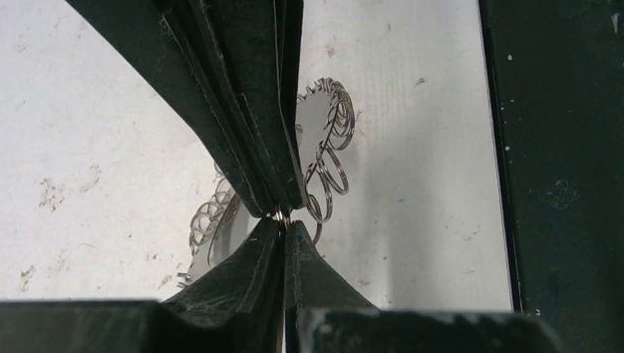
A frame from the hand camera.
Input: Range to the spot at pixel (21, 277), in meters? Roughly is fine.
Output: 0.34 meters.
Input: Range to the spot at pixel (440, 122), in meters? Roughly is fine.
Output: 0.26 meters.
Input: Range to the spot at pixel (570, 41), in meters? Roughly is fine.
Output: 0.24 meters.
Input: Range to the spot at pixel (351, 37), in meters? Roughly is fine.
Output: 0.30 meters.
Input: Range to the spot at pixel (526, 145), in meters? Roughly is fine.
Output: 0.23 meters.
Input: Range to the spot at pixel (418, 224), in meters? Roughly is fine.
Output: 0.24 meters.
